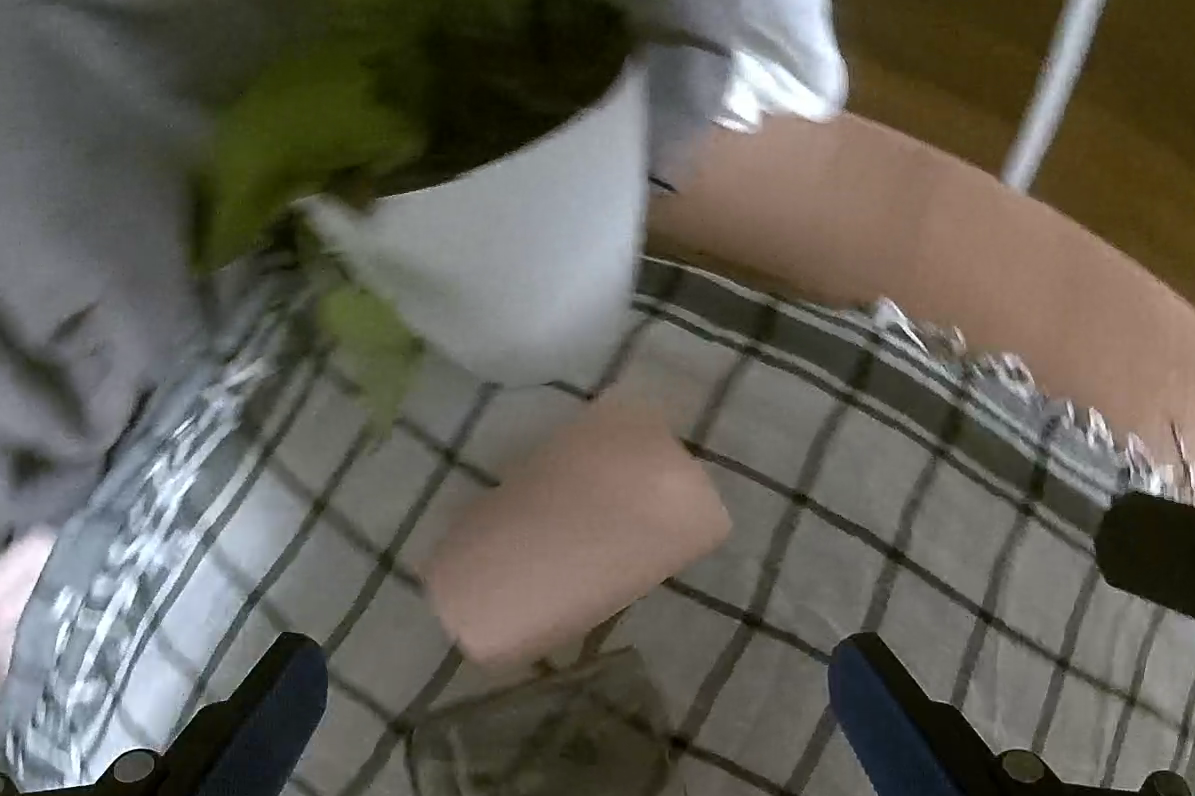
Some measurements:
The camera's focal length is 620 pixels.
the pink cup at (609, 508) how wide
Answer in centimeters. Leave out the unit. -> 6.6
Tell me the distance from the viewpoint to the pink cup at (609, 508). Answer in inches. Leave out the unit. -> 8.3
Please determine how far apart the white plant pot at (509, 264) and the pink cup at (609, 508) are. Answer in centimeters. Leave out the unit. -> 9.1
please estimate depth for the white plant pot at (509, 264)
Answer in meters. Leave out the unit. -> 0.204
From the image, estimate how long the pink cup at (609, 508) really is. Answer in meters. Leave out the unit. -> 0.106
